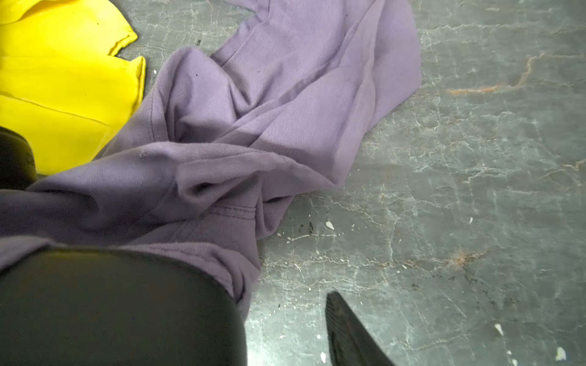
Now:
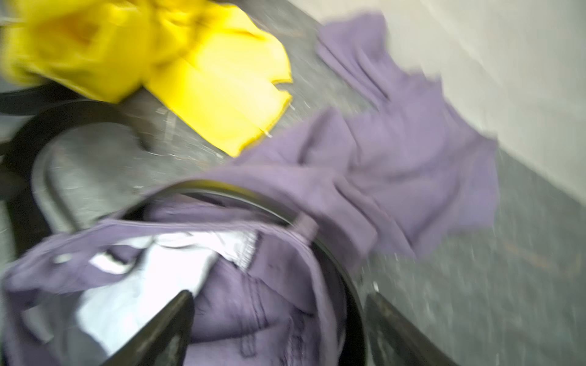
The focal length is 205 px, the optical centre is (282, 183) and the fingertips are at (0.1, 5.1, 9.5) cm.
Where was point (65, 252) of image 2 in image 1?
out of view
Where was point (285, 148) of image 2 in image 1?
[141, 135]
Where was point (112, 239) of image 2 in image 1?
out of view
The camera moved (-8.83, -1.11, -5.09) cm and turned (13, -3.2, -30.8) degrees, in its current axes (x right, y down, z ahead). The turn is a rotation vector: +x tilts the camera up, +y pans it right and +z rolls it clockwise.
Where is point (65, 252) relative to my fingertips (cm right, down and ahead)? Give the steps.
Same point in image 1: out of view, so can't triangulate
Estimated depth ≈ 16.0 cm
Right of the camera ≈ -17.0 cm
Down from the camera ≈ 5.0 cm
From the fingertips = (right, down, depth) − fingertips = (-17.0, 5.0, 16.0) − (0.1, 5.1, 9.5) = (-17.1, -0.1, 6.5) cm
If I closed now, would that point be between the fingertips? no
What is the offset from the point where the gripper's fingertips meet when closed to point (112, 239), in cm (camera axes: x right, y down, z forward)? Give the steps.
Same point in image 1: out of view, so can't triangulate
Estimated depth ≈ 16.6 cm
Right of the camera ≈ -13.7 cm
Down from the camera ≈ 4.3 cm
From the fingertips = (right, down, depth) − fingertips = (-13.7, 4.3, 16.6) − (0.1, 5.1, 9.5) = (-13.8, -0.8, 7.1) cm
If I closed now, would that point be between the fingertips? no
